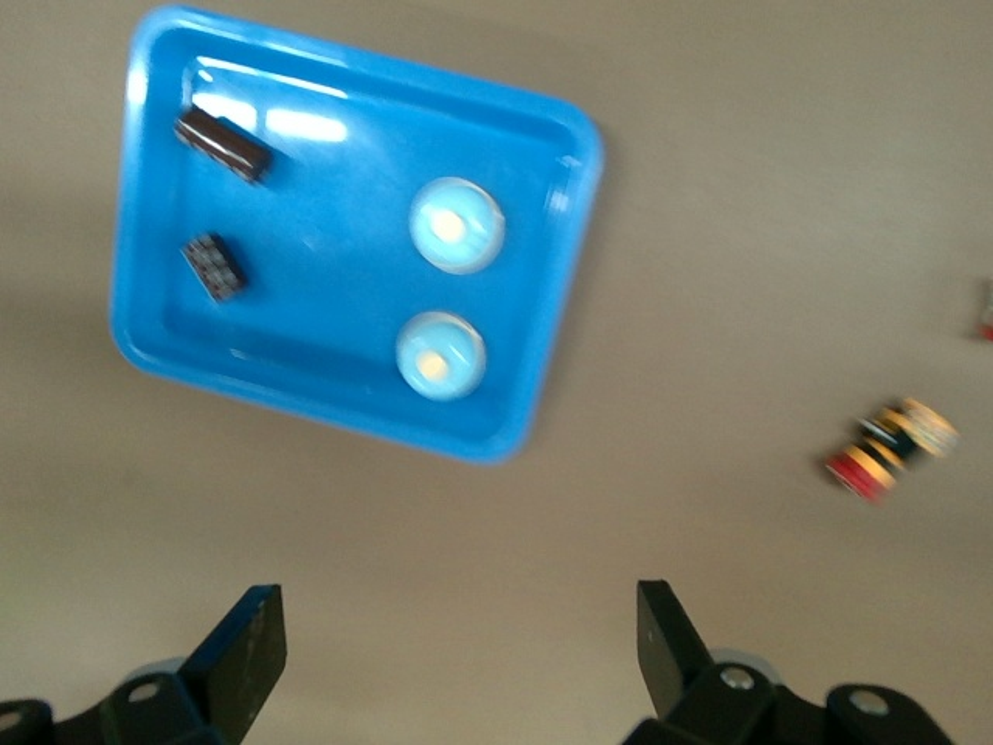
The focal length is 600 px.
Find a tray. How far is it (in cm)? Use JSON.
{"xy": [363, 128], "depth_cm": 43.6}
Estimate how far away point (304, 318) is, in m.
0.475
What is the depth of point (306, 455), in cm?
50.8
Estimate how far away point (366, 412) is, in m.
0.467
